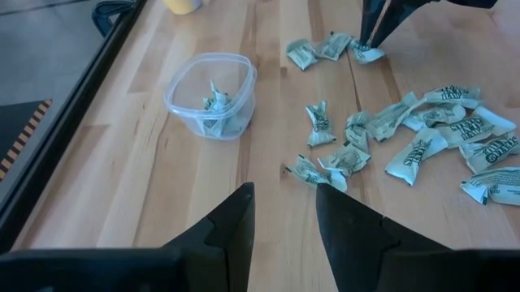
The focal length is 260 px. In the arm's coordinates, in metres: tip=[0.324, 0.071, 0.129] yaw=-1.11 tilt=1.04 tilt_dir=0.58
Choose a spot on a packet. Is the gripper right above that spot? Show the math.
Packet: at (428, 143)
Where the gripper would land: (307, 271)
Offset right in the picture ≈ 0.119 m
Offset up in the picture ≈ 0.097 m
Picture right, in the arm's axes = (cos(yaw), sin(yaw)) = (cos(-1.11), sin(-1.11)) = (0.445, -0.896)
Picture up, in the arm's axes = (-sin(yaw), cos(yaw)) = (0.896, 0.445)
Move = offset right × picture right + offset up × picture up = 0.119 × (0.445, -0.896) + 0.097 × (0.896, 0.445) = (0.140, -0.063) m
New position = tip + move = (0.324, 0.071) + (0.140, -0.063) = (0.464, 0.008) m
Length of the move = √(0.140² + (-0.063)²) = 0.154 m
Lined up (within 0.02 m)? 0.154 ≥ 0.02, so no
